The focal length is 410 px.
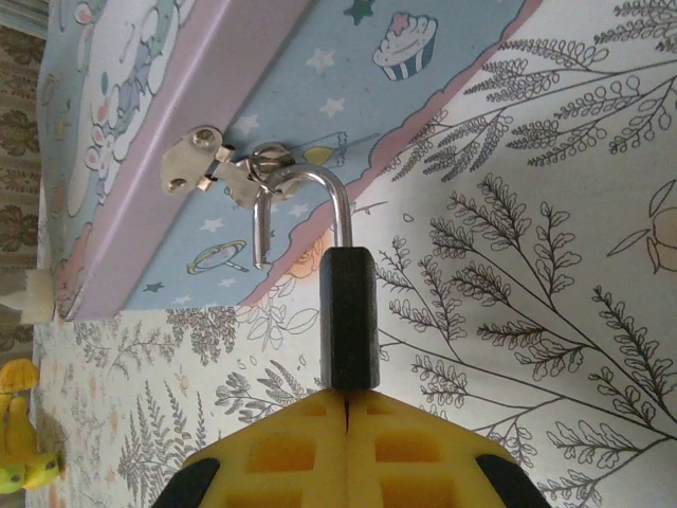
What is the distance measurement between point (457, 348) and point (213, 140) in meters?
0.087

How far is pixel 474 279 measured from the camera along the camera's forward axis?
4.59 inches

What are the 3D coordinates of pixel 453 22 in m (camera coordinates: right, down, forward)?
(0.028, -0.057, 0.101)

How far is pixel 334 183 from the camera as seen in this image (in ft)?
0.359

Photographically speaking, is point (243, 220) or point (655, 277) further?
point (243, 220)

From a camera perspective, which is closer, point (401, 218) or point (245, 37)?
point (245, 37)

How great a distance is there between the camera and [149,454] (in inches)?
10.47

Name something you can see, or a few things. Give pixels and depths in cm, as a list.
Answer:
- padlock (348, 322): 8.7 cm
- pale blue cartoon tin (317, 74): 9.7 cm
- metal hasp (195, 159): 10.0 cm

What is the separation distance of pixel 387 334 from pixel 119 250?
3.40 inches

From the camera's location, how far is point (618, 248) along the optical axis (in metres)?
0.093

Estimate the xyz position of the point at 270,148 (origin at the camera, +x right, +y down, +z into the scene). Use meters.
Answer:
(-0.019, -0.027, 0.108)

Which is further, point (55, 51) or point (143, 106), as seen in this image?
point (55, 51)

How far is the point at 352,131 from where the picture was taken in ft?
0.390

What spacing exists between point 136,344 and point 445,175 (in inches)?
10.03

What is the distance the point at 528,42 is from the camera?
0.109 m

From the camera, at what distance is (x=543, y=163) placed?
0.105 m

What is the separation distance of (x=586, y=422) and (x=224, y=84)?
112 millimetres

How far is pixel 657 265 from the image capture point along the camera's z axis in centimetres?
8.8
